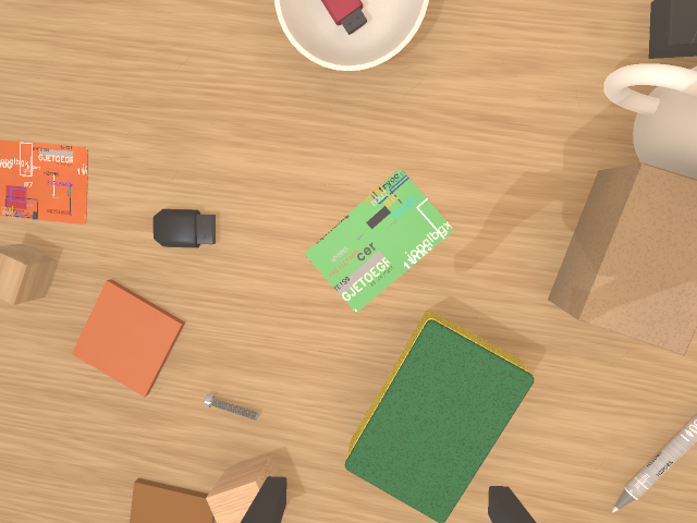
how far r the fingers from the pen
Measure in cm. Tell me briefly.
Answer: Straight-line range from the fingertips to the pen: 25.3 cm.
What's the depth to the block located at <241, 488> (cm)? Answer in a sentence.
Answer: Measured from the camera, the block located at <241, 488> is 32.6 cm away.
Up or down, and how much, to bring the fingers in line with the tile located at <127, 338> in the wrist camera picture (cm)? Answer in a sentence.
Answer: In the wrist camera image, the vertical offset of the tile located at <127, 338> from the gripper's pointing line is 1.8 cm up.
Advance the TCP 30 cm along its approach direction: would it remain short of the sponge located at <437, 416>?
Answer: no
